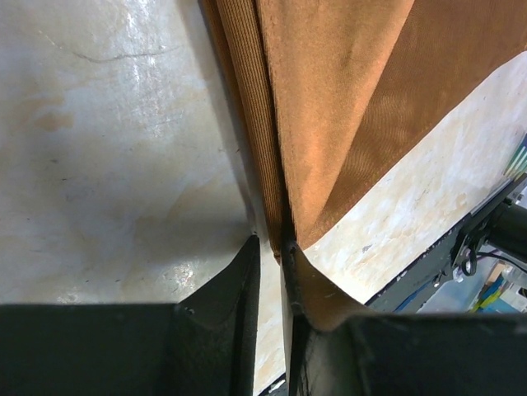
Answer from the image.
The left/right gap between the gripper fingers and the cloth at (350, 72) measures 3.0 cm to the right.
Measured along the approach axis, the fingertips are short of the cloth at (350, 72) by 4.1 cm.
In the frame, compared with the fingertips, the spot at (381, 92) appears higher.
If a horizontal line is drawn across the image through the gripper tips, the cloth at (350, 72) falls above it.
